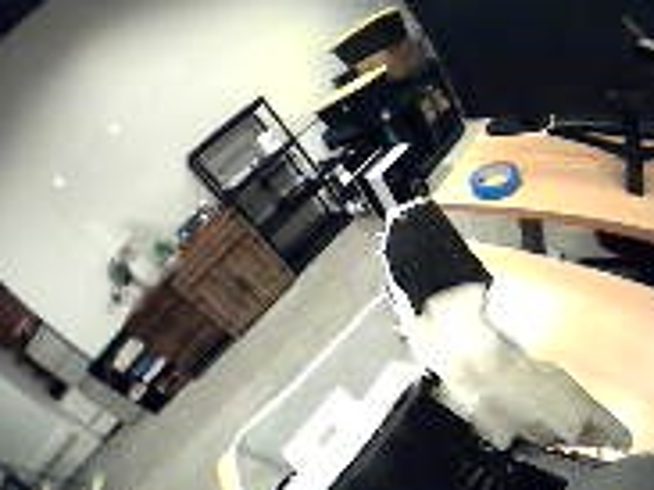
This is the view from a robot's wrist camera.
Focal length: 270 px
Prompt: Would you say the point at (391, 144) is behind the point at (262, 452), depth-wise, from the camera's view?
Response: yes

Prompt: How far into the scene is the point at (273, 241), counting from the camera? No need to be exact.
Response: The point at (273, 241) sits about 9 ft away.

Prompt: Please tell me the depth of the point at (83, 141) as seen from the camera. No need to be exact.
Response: The camera is 6 ft from the point at (83, 141).

